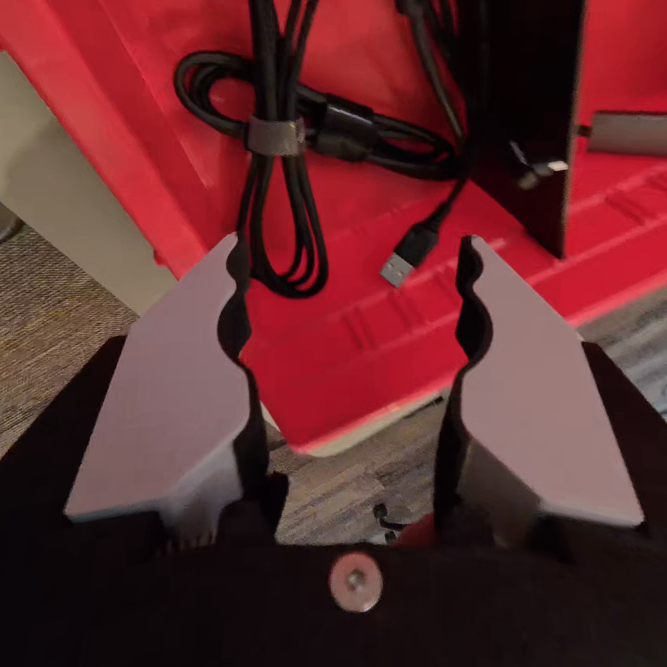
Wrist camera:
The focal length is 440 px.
### Is the point at (563, 174) nearer to the camera than the point at (320, 467), or the other way round? Tell me briefly.
I'd say the point at (563, 174).

### How much more distant from the viewpoint is the point at (25, 162) than the point at (62, 506)? Tell me briefly.
by 10.3 centimetres

### I'd like to know which is nearer the camera: the bin @ (114, 13) or the point at (486, 506). Tell me briefly.
The point at (486, 506), I think.

### Please tell me the depth of the grey strap @ (275, 134) as seen from the camera. Tell me briefly.
Close to 14.8 centimetres.

### Checking: how far is the point at (16, 97) from my camera right now? Tell me briefly.
I'd say 15.4 centimetres.

### I'd like to know the distance between the point at (486, 506) and the grey strap @ (275, 134). Tell me briefly.
It's about 13.1 centimetres.

### Find out if the point at (373, 337) is farther than 9.8 centimetres from the camera
(Y/N)
Y.

